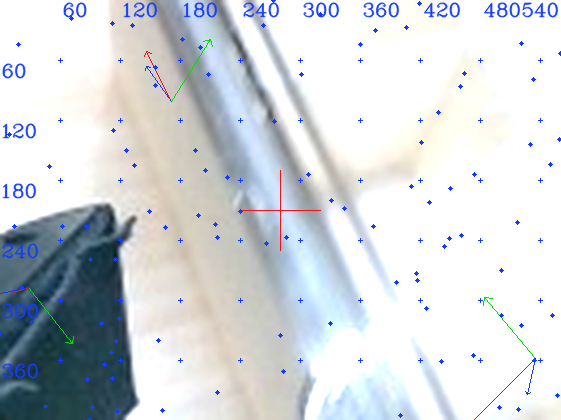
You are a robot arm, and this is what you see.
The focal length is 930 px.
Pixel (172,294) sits 19.2 centimetres from the camera.
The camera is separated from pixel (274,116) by 11.3 centimetres.
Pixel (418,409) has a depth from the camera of 10.0 centimetres.
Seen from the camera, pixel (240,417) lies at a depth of 18.2 centimetres.
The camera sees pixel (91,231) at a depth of 9.2 centimetres.
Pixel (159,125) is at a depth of 18.5 centimetres.
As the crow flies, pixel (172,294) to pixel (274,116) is 8.7 centimetres.
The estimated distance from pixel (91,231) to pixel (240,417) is 9.9 centimetres.
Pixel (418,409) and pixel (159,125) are 10.1 centimetres apart.
